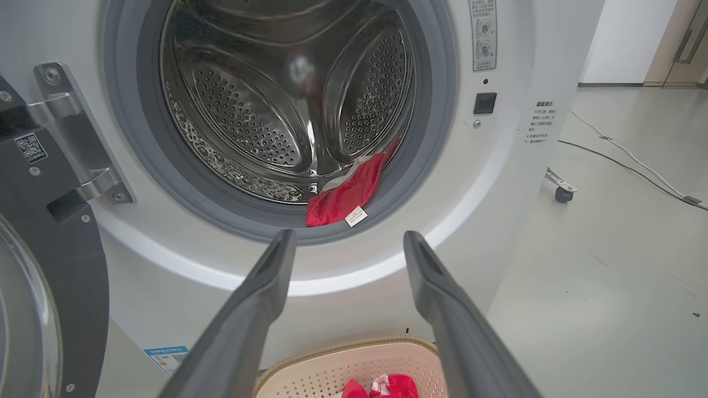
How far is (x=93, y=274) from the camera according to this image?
0.23 meters

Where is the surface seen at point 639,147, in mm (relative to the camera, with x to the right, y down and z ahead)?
(1449, -348, 1315)

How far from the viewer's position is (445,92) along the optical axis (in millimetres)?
242

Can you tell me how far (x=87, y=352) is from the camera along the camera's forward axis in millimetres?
221

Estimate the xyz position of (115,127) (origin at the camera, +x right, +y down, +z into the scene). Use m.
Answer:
(-0.206, -0.076, 0.223)

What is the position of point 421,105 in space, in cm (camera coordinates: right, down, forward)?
(6.4, -10.7, 26.2)

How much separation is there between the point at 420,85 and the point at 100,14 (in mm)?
259

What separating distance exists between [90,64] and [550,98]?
1.270 ft

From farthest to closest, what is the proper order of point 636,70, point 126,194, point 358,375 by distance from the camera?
point 636,70
point 358,375
point 126,194

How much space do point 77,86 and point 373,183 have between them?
0.27 meters

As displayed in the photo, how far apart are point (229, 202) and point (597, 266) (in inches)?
35.23

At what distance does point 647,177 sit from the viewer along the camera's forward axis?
42.22 inches

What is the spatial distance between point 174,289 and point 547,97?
1.451 feet

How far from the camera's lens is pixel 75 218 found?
216 millimetres

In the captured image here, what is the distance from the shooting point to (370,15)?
18.58 inches

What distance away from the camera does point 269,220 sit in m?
0.30

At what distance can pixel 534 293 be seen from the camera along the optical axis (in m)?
0.66

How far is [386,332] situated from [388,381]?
0.07 meters

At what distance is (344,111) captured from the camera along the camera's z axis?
572mm

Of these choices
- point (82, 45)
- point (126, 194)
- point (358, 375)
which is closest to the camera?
point (82, 45)

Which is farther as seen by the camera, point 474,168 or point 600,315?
point 600,315

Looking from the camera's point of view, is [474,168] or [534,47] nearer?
[534,47]

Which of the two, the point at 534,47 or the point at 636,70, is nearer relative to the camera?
the point at 534,47
